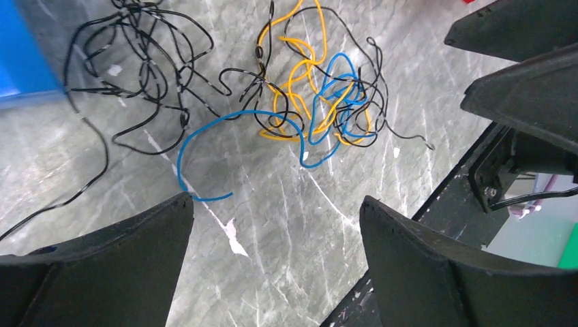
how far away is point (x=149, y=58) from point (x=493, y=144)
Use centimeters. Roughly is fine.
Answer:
I'd say 39 cm.
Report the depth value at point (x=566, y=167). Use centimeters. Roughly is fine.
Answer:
Depth: 33 cm.
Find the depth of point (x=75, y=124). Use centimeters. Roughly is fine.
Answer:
16 cm.
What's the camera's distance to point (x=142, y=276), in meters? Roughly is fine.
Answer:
It's 0.10 m away.
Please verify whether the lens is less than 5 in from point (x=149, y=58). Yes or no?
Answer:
No.
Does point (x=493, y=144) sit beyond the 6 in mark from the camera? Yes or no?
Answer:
Yes.
